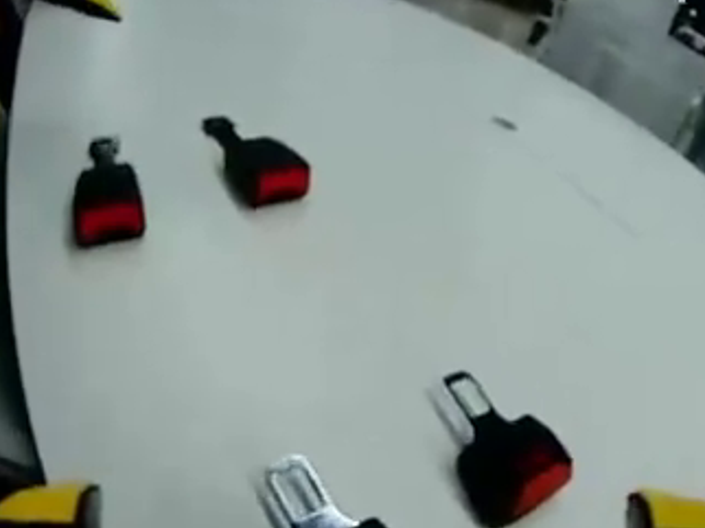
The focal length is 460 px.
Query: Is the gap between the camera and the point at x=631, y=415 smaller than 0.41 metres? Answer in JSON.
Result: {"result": true}
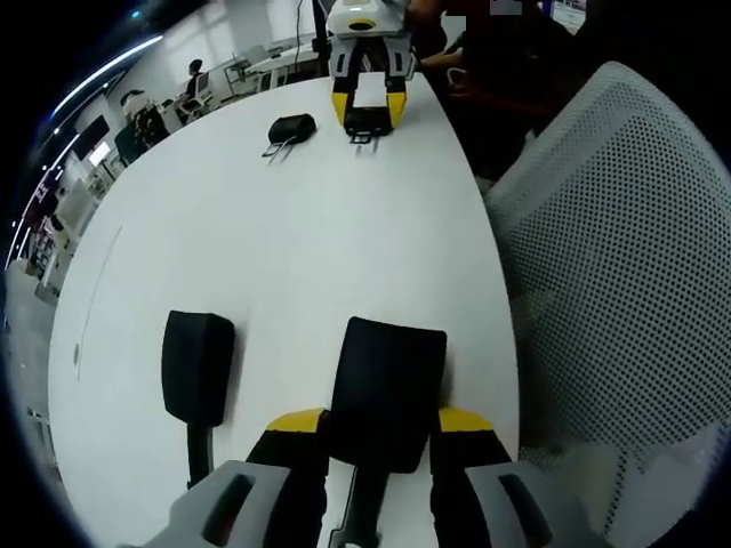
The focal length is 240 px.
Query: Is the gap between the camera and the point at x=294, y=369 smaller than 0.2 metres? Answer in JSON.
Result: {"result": true}
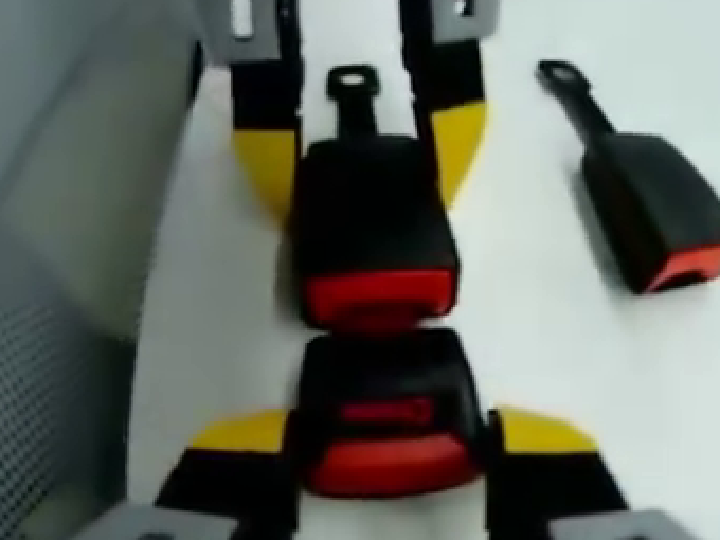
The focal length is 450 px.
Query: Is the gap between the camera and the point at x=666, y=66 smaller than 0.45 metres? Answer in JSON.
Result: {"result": true}
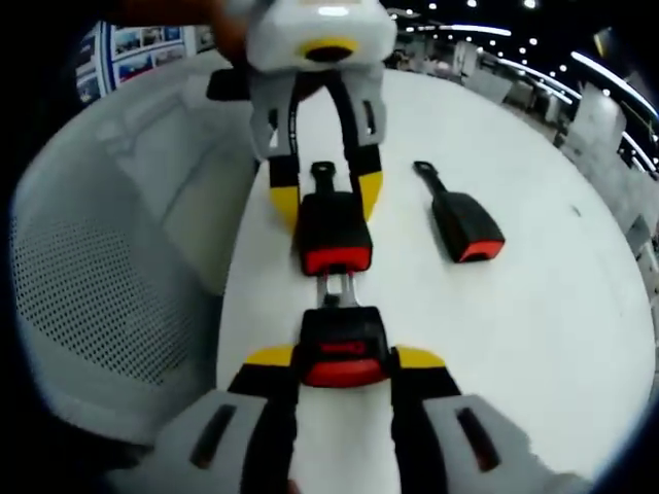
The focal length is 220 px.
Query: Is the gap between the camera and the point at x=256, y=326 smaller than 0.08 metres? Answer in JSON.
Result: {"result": false}
